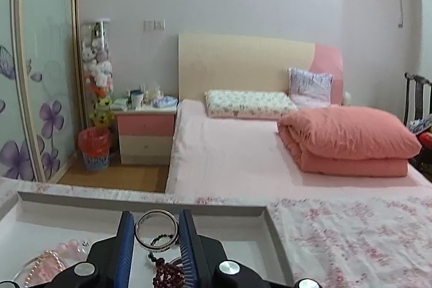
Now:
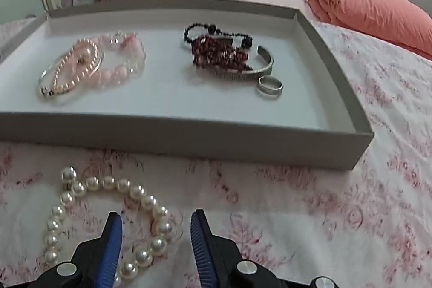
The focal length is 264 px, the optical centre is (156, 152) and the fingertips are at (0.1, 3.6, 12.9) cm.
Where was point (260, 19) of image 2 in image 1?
[226, 221]
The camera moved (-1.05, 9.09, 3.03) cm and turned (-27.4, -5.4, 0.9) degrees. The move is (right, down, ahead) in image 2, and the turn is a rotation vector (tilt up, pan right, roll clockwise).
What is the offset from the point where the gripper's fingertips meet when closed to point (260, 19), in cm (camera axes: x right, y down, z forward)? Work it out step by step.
Match in image 1: (226, 221)
Lens distortion: too large to triangulate
Depth ~ 26.0 cm
Right of the camera ~ 12.1 cm
Down from the camera ~ -15.4 cm
From the fingertips = (right, down, depth) - fingertips = (12.1, -15.4, 26.0) - (0.1, 3.6, 12.9) = (12.0, -19.0, 13.1) cm
Between the fingers? no
